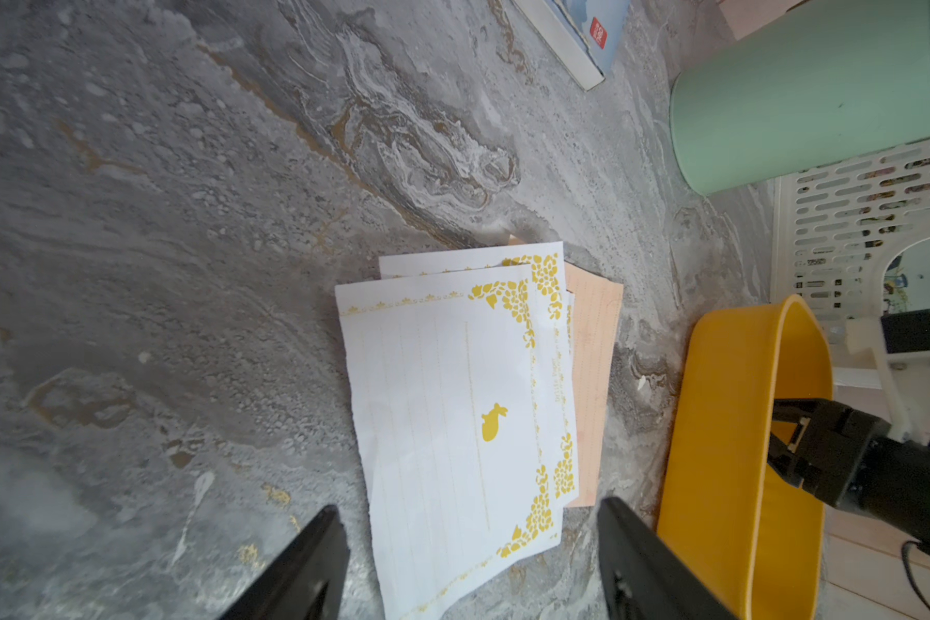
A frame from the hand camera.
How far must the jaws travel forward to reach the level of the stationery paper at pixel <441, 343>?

74 mm.

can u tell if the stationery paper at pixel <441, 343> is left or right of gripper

Left.

